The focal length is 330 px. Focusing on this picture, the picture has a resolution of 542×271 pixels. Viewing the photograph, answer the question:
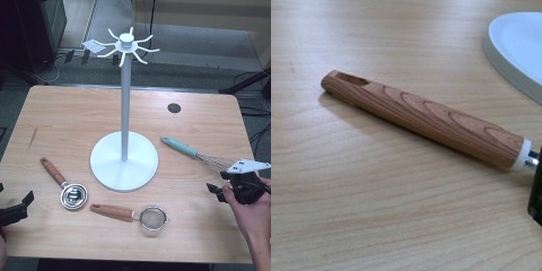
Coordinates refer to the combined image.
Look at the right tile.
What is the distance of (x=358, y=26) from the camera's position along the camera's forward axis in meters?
0.29

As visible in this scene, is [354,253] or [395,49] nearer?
[354,253]

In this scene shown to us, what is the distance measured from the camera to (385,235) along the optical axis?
0.14m

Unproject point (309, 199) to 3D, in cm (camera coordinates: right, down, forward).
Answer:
(-4.3, 2.9, 14.3)

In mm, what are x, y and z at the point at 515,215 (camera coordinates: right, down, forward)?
(51, 39, 172)

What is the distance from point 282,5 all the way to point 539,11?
0.32 meters

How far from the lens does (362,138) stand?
18.3 cm

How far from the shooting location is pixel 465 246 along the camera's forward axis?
150mm

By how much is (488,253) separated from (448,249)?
0.02m

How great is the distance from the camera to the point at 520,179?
0.19 metres

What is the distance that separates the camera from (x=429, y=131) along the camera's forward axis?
0.19 meters

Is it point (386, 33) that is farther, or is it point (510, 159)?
point (386, 33)

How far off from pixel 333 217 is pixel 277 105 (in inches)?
3.26

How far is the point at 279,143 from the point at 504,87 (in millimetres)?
180

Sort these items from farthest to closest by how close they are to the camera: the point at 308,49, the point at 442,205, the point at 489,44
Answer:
the point at 489,44, the point at 308,49, the point at 442,205

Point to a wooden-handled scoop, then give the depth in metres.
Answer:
(427, 117), 0.187 metres

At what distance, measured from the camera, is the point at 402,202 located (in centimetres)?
15.7

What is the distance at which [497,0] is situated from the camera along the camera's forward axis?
445mm
